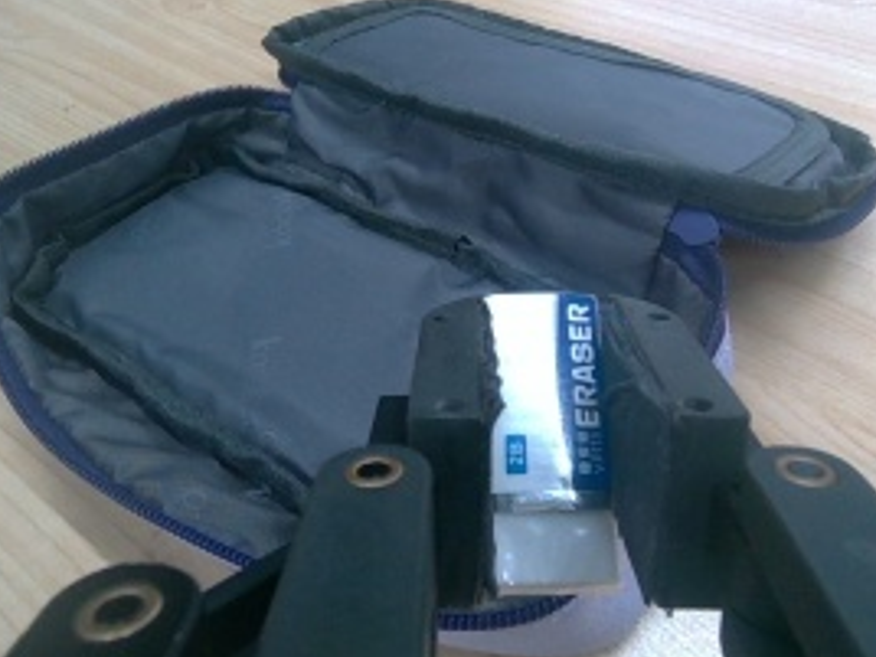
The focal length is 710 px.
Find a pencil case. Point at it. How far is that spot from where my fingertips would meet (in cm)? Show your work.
Where the fingertips would meet: at (541, 370), depth ~ 11.2 cm
Pencil case: at (210, 259), depth ~ 23.7 cm
Ahead = object depth - fingertip depth = 23.7 - 11.2 = 12.5 cm
Right of the fingertips ~ -10.1 cm
Down from the fingertips ~ -2.8 cm
Total distance = sqrt(ahead**2 + right**2 + down**2) = sqrt(12.5**2 + (-10.1)**2 + (-2.8)**2) = 16.3 cm
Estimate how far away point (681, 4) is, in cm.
33.0
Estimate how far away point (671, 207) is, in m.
0.194
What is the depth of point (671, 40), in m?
0.312
